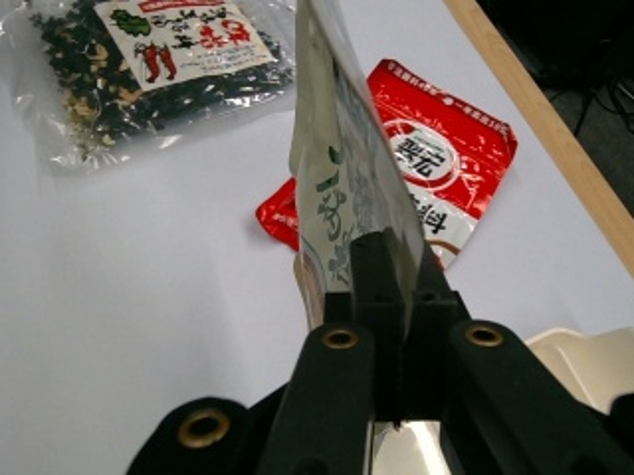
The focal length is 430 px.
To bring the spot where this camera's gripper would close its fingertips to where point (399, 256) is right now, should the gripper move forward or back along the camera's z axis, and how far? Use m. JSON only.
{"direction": "back", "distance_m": 0.024}

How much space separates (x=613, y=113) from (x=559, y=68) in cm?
28.1

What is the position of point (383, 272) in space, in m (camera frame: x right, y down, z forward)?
(0.014, 0.007, 0.087)

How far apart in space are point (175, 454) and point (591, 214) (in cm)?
47.0

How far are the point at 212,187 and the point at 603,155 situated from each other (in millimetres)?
1555

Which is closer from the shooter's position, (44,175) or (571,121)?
(44,175)

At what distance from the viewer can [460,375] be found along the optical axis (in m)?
0.065

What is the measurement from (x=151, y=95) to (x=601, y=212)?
1.438 feet

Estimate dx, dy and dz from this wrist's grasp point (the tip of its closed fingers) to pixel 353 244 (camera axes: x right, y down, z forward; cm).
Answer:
(-0.9, -0.5, -1.1)

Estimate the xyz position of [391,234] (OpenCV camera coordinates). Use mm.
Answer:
(16, -1, 93)

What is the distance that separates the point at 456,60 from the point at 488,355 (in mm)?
482

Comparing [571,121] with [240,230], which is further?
[571,121]

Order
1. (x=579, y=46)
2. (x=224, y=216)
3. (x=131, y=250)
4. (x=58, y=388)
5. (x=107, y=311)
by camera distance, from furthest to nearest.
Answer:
1. (x=579, y=46)
2. (x=224, y=216)
3. (x=131, y=250)
4. (x=107, y=311)
5. (x=58, y=388)

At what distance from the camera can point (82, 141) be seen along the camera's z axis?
0.335m

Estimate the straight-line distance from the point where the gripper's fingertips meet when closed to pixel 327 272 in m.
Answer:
0.038

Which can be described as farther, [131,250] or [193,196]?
[193,196]

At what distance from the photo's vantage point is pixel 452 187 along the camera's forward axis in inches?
14.62

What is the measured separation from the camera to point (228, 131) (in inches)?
14.78

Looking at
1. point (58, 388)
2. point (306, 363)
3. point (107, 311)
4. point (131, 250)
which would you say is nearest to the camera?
point (306, 363)

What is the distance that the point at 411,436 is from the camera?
28.0 cm

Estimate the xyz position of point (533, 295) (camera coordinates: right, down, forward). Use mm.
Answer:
(182, 49, 347)

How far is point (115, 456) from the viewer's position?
10.07 inches

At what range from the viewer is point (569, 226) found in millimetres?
388

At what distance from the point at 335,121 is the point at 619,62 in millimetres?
1820

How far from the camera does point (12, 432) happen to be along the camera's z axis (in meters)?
0.255

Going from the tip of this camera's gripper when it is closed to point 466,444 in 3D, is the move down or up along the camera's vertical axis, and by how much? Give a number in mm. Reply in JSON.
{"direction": "down", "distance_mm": 26}

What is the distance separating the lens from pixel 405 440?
0.278 metres
